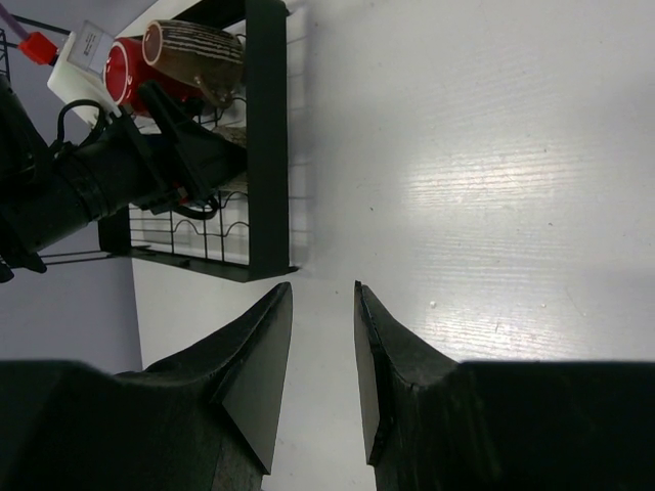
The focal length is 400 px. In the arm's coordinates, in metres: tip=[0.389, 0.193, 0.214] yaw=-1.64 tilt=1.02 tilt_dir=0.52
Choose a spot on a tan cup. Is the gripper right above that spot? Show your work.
Tan cup: pixel (199, 55)
Going straight down, the gripper lands at: (510, 251)
Error right in the image: about -0.278 m
Error up in the image: about 0.185 m
Image right, in the arm's axes = (cos(yaw), sin(yaw)) = (cos(-1.64), sin(-1.64)) = (-0.069, -0.998)
Image up, in the arm's axes = (-sin(yaw), cos(yaw)) = (0.998, -0.069)
Move = error right * image right + error up * image up = -0.278 * (-0.069, -0.998) + 0.185 * (0.998, -0.069) = (0.204, 0.265) m
Goal = tip + move = (0.389, 0.193) + (0.204, 0.265) = (0.593, 0.458) m
Length of the move = sqrt(0.204^2 + 0.265^2) = 0.334 m
Lined up (within 0.02 m)? 0.334 >= 0.02, so no
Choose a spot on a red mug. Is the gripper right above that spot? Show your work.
Red mug: pixel (128, 71)
Going straight down, the gripper lands at: (510, 251)
Error right in the image: about -0.363 m
Error up in the image: about 0.180 m
Image right, in the arm's axes = (cos(yaw), sin(yaw)) = (cos(-1.64), sin(-1.64)) = (-0.069, -0.998)
Image up, in the arm's axes = (-sin(yaw), cos(yaw)) = (0.998, -0.069)
Move = error right * image right + error up * image up = -0.363 * (-0.069, -0.998) + 0.180 * (0.998, -0.069) = (0.205, 0.350) m
Goal = tip + move = (0.389, 0.193) + (0.205, 0.350) = (0.594, 0.543) m
Length of the move = sqrt(0.205^2 + 0.350^2) = 0.406 m
Lined up (within 0.02 m)? 0.406 >= 0.02, so no
